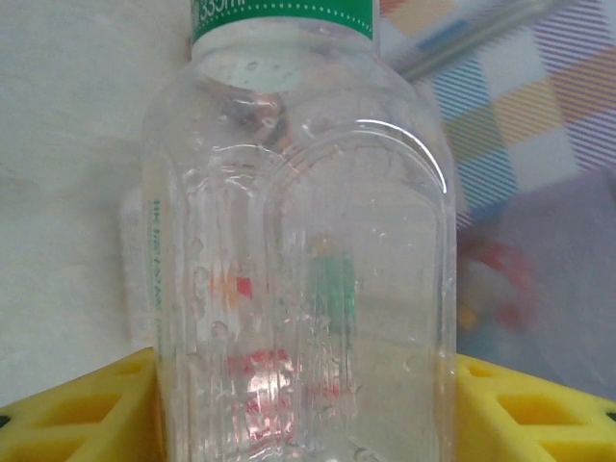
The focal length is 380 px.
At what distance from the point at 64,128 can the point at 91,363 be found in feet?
0.517

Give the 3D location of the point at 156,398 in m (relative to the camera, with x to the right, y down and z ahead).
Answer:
(-0.027, 0.030, 0.068)

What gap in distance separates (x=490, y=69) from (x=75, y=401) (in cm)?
77.1

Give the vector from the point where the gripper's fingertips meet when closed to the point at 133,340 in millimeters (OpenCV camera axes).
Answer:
(-116, 38, 162)

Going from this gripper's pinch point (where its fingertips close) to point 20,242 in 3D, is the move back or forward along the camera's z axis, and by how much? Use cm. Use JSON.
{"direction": "forward", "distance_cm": 12.8}

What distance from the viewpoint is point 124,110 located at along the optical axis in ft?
0.966

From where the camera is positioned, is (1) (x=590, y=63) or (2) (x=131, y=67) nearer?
(2) (x=131, y=67)

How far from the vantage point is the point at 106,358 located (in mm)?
239

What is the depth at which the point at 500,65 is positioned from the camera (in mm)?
651

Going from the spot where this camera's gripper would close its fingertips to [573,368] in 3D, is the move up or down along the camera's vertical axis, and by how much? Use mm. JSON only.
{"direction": "down", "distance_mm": 79}

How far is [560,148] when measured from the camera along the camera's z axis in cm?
59.8

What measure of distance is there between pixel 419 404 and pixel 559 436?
2.1 cm

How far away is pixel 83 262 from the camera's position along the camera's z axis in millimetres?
244

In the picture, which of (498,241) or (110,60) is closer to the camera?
(110,60)

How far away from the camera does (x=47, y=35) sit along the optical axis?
0.264 metres

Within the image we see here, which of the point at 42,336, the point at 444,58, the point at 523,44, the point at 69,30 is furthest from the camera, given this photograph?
the point at 444,58

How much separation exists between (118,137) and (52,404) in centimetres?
26.1

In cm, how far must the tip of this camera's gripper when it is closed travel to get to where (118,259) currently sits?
21.3

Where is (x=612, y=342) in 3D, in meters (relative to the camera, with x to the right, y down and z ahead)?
(0.242, 0.086, 0.292)

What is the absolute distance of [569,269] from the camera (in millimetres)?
324

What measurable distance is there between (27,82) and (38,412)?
26.2cm

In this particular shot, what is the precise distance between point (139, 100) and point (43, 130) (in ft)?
0.269

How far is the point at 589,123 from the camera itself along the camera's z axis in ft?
1.886

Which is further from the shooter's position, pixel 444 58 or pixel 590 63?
pixel 444 58

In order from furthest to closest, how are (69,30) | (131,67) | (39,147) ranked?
(131,67)
(69,30)
(39,147)

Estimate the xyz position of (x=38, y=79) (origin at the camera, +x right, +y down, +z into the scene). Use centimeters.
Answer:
(-17.8, -10.3, 25.1)

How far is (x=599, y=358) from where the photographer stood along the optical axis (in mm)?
299
